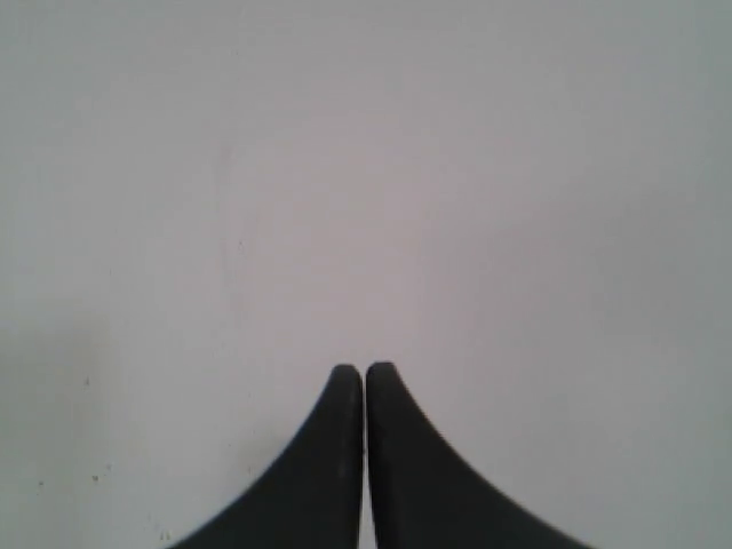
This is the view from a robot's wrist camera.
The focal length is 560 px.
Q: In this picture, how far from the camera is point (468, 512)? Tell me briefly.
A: Somewhere near 66 mm.
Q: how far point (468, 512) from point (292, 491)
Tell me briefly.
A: About 23 mm.
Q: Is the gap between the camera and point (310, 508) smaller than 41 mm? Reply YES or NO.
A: NO.
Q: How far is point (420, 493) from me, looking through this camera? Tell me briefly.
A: Maybe 71 mm.
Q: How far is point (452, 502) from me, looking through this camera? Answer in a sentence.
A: That's 69 mm.
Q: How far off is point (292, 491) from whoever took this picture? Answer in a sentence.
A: I'd say 74 mm.
